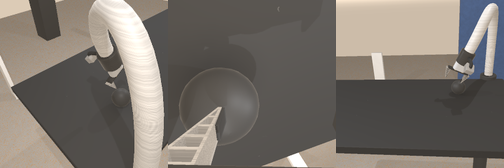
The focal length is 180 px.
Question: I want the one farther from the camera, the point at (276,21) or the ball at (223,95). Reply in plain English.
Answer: I think the point at (276,21).

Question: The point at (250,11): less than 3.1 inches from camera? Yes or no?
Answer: No

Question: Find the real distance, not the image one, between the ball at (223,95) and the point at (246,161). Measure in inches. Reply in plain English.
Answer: My estimate is 7.8 inches.

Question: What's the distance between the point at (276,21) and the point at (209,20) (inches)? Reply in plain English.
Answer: Estimated: 2.4 inches.

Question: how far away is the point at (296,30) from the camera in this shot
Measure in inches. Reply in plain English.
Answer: It's about 7.2 inches away.

